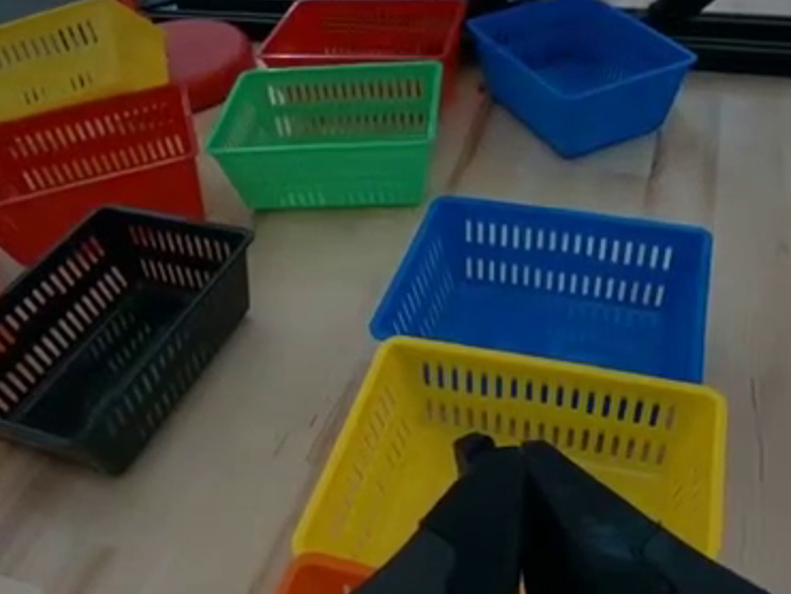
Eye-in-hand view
If you stood opposite the camera facing the lens, which side is the black basket at (71, 364) on, left or right? Format: JSON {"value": "right"}
Sliding the black basket at (71, 364) straight sideways out of the frame, which way is the longer trip, right or left? Format: JSON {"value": "right"}
